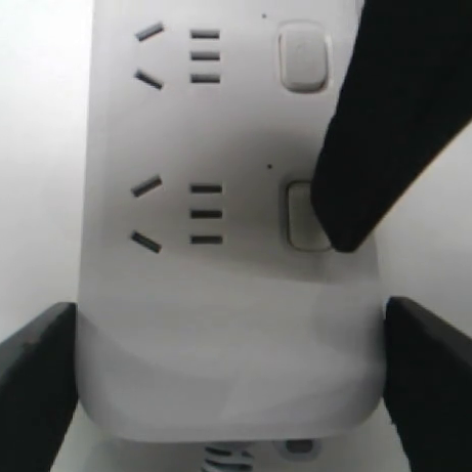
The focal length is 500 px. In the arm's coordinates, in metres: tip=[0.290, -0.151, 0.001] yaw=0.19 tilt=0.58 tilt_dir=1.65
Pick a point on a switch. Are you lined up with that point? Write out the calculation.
Switch: pixel (306, 236)
Where the gripper would land: (233, 357)
Gap right in the image: about 0.014 m
Gap up in the image: about 0.026 m
Image right, in the arm's axes = (cos(yaw), sin(yaw)) = (cos(0.19), sin(0.19)) = (0.982, 0.189)
Image up, in the arm's axes = (-sin(yaw), cos(yaw)) = (-0.189, 0.982)
Move = gap right * image right + gap up * image up = 0.014 * (0.982, 0.189) + 0.026 * (-0.189, 0.982) = (0.009, 0.028) m
New position = tip + move = (0.290, -0.151) + (0.009, 0.028) = (0.299, -0.123) m
Distance to move = sqrt(0.009^2 + 0.028^2) = 0.029 m
Lined up (within 0.02 m)? 0.029 >= 0.02, so no
